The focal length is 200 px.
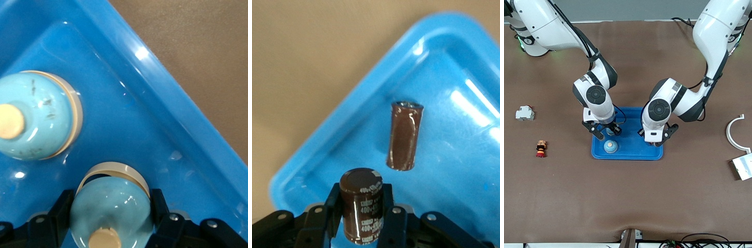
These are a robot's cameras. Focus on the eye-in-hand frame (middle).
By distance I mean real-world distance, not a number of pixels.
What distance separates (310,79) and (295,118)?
0.047 meters

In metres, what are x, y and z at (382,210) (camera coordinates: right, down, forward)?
(0.004, 0.060, 0.137)

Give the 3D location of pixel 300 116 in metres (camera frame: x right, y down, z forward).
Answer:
(-0.082, -0.008, 0.217)

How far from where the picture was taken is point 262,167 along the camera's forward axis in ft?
0.798

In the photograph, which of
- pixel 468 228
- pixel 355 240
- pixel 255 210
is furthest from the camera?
pixel 255 210

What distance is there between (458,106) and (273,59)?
19.0 cm

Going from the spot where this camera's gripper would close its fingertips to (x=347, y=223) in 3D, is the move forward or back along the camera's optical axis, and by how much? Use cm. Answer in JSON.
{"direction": "back", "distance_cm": 2.8}

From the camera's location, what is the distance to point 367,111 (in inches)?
7.98

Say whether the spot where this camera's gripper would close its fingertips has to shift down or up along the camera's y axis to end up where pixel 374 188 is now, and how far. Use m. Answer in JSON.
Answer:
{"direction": "up", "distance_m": 0.023}

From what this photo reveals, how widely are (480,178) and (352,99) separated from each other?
0.512 feet

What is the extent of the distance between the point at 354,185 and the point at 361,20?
0.145 metres

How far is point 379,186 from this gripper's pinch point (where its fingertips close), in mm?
41

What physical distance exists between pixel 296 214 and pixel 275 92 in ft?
0.444

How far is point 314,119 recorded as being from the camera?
216 millimetres

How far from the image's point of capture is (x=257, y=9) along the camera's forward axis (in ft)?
0.627

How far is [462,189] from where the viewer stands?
0.216 meters

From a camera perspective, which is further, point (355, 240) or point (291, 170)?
point (291, 170)

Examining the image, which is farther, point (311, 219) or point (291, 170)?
point (291, 170)

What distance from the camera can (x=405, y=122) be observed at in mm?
172

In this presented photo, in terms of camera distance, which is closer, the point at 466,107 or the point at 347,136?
the point at 466,107

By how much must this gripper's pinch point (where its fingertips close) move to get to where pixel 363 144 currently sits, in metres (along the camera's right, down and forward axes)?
(-0.002, -0.042, 0.052)

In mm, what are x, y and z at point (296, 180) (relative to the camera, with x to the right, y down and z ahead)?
(-87, 62, 219)

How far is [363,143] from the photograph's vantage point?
215 millimetres

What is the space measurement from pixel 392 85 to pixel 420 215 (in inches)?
6.06

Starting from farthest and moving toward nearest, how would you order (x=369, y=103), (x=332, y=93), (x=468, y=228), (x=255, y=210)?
(x=255, y=210), (x=468, y=228), (x=332, y=93), (x=369, y=103)

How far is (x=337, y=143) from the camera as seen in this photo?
0.218 meters

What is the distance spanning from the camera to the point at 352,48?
191mm
